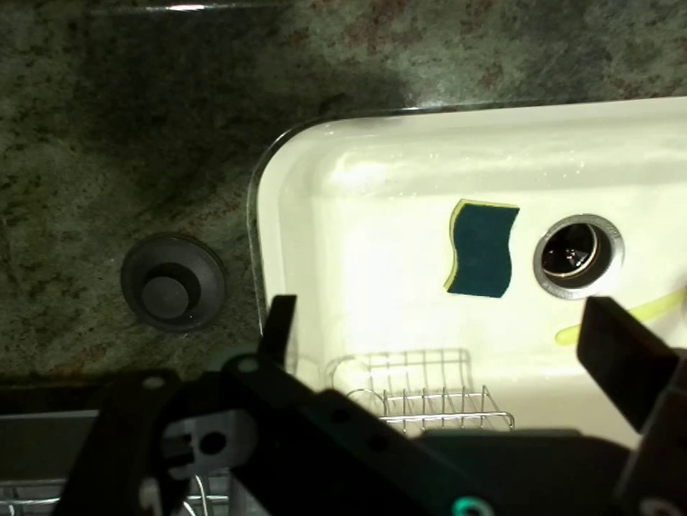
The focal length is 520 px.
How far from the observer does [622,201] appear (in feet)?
2.06

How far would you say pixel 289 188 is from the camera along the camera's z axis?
19.09 inches

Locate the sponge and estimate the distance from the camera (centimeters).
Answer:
(482, 251), 65.0 centimeters

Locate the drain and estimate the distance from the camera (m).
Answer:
(580, 256), 0.671 m

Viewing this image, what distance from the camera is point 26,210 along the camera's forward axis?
407mm

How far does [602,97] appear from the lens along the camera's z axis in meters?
0.40

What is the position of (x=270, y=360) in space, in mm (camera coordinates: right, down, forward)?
(-16, 23, 118)

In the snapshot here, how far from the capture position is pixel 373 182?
0.61 m

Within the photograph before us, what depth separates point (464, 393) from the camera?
0.72m

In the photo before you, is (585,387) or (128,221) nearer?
(128,221)

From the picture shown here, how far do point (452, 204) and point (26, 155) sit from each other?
438mm

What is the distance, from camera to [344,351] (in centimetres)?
68.5

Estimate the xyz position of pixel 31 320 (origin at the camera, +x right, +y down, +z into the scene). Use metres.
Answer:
(-0.263, 0.053, 0.439)

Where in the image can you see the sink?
[381,251]

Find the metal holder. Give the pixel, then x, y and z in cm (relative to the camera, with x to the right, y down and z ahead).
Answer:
[441, 415], at (12.7, 20.5, 68.5)

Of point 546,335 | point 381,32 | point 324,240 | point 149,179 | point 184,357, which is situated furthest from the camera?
point 546,335

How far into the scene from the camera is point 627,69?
1.273 ft

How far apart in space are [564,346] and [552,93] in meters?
0.42

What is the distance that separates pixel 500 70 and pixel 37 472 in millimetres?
455

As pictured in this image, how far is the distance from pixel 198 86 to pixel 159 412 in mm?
325

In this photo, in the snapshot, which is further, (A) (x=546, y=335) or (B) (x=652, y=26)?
(A) (x=546, y=335)
